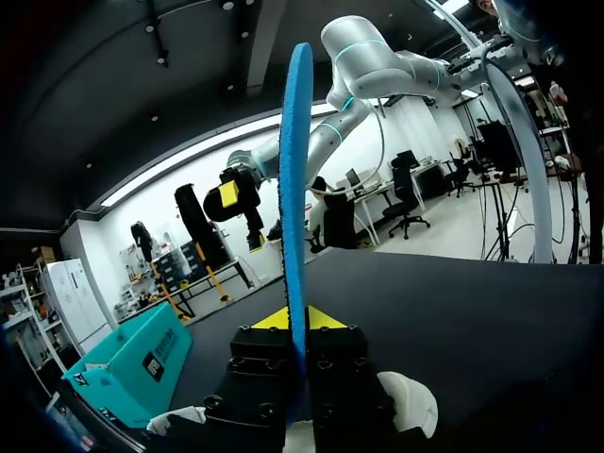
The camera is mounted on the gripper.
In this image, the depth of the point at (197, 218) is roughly 2.04 metres.
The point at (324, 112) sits 3.33 metres from the camera.
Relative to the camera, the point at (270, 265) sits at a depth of 3.08 metres.
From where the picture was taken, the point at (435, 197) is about 3.72 metres away.
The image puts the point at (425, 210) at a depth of 3.27 metres.
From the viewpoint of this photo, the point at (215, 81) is 2.24 metres away.
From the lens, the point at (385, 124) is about 3.90 metres away.
